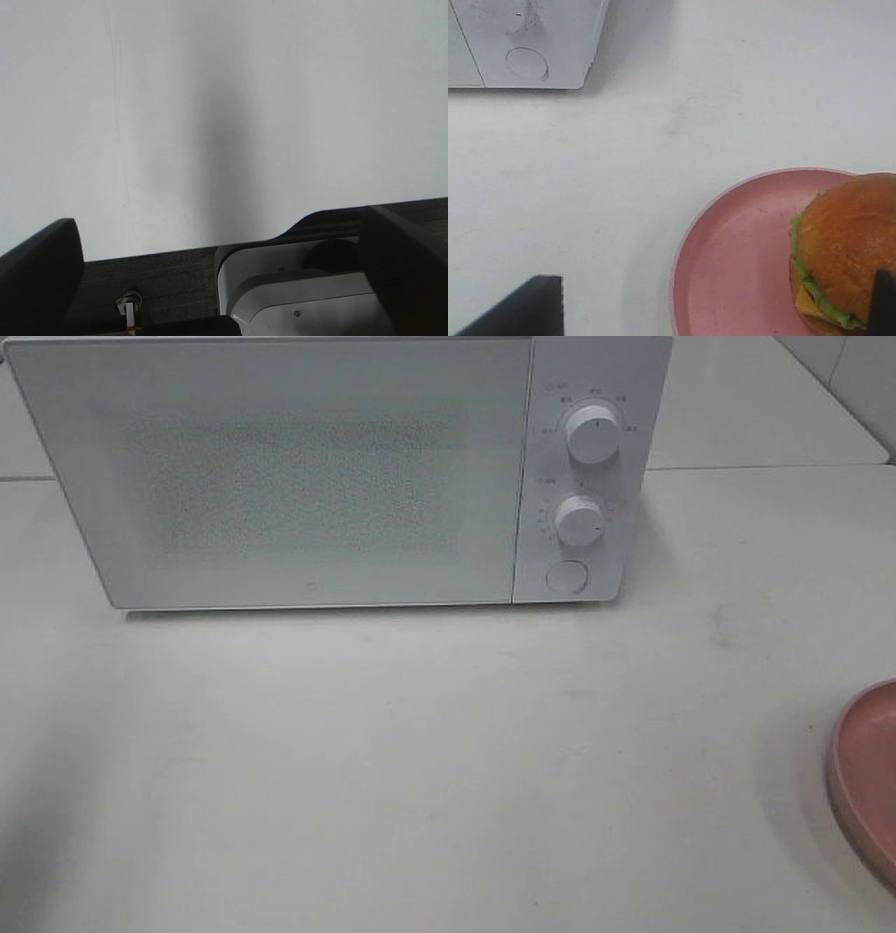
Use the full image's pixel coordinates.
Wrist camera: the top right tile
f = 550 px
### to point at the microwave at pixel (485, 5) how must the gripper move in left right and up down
That's 17.3 centimetres left and 3.9 centimetres up.

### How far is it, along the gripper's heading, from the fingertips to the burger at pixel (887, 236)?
Approx. 16.4 centimetres.

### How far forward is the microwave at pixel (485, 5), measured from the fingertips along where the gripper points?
Close to 35.3 centimetres.

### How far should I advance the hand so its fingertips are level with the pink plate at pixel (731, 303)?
22.0 centimetres along the approach axis.

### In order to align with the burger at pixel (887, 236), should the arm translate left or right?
For the burger at pixel (887, 236), it's right.

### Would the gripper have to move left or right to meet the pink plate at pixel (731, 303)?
It's right for the pink plate at pixel (731, 303).

